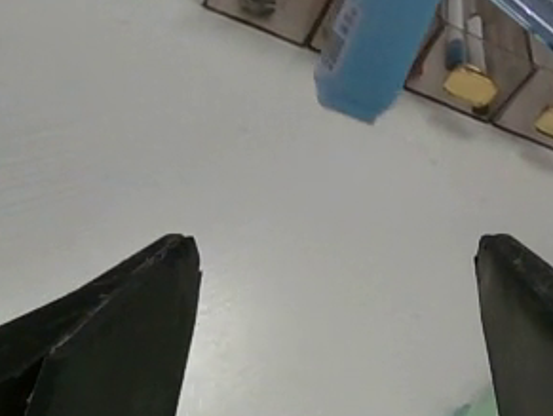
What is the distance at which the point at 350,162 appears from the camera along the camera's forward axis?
0.486 metres

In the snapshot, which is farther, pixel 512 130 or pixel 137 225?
pixel 512 130

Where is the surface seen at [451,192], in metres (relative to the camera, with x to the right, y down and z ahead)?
(0.121, -0.011, 0.507)

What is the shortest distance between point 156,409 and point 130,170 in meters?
0.305

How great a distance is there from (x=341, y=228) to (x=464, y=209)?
0.341 feet

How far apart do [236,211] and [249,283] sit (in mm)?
47

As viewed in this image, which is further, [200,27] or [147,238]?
[200,27]

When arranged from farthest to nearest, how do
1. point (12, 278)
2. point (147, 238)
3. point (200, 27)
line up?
1. point (200, 27)
2. point (147, 238)
3. point (12, 278)

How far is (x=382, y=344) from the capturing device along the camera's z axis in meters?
0.412

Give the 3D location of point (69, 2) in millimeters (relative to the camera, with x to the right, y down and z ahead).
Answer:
(-129, -129, 477)

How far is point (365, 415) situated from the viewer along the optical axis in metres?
0.383

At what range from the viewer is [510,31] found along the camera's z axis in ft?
1.949

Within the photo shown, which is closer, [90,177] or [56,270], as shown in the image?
[56,270]

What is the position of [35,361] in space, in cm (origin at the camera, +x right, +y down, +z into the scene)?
(-2.7, 1.7, 8.8)

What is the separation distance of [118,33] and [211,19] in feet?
0.235

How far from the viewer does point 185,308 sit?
5.69 inches

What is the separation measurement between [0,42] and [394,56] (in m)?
0.362

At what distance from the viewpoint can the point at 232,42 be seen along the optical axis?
1.679 feet

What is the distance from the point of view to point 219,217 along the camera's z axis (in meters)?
0.422

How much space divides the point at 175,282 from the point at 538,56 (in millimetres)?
466

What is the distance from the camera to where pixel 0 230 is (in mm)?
371

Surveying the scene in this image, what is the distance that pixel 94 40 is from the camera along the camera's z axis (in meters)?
0.465

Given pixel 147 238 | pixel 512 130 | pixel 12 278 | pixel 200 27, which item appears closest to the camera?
pixel 12 278
